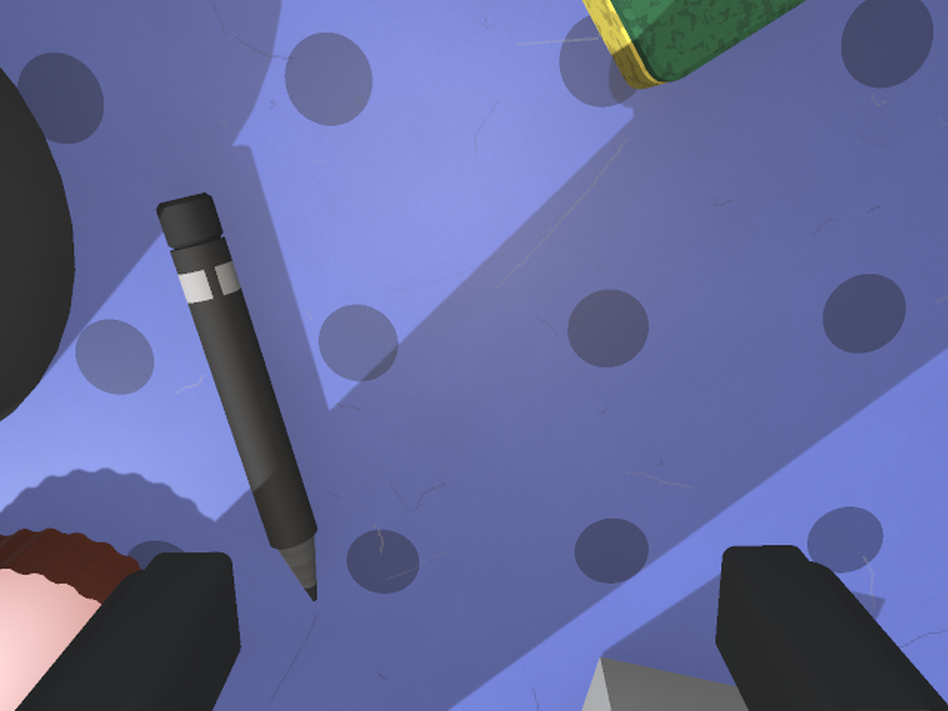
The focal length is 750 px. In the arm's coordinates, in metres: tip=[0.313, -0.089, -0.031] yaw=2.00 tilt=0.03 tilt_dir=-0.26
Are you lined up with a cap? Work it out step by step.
Cap: at (48, 600)
Where the gripper would land: (482, 413)
Gap right in the picture ≈ -0.089 m
Gap up in the picture ≈ -0.034 m
Picture right, in the arm's axes = (cos(yaw), sin(yaw)) = (cos(2.00), sin(2.00)) = (-0.416, 0.909)
Picture up, in the arm's axes = (-sin(yaw), cos(yaw)) = (-0.909, -0.416)
Move = gap right × picture right + gap up × picture up = -0.089 × (-0.416, 0.909) + (-0.034) × (-0.909, -0.416) = (0.068, -0.067) m
Goal = tip + move = (0.313, -0.089) + (0.068, -0.067) = (0.381, -0.156) m
Distance to move = √(0.068² + (-0.067)²) = 0.095 m
Lined up (within 0.02 m)? 0.095 ≥ 0.02, so no
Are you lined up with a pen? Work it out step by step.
Pen: at (242, 379)
Where the gripper would land: (482, 413)
Gap right in the picture ≈ -0.046 m
Gap up in the picture ≈ 0.011 m
Picture right, in the arm's axes = (cos(yaw), sin(yaw)) = (cos(2.00), sin(2.00)) = (-0.416, 0.909)
Picture up, in the arm's axes = (-sin(yaw), cos(yaw)) = (-0.909, -0.416)
Move = gap right × picture right + gap up × picture up = -0.046 × (-0.416, 0.909) + 0.011 × (-0.909, -0.416) = (0.009, -0.046) m
Goal = tip + move = (0.313, -0.089) + (0.009, -0.046) = (0.322, -0.135) m
Distance to move = √(0.009² + (-0.046)²) = 0.047 m
Lined up (within 0.02 m)? 0.047 ≥ 0.02, so no
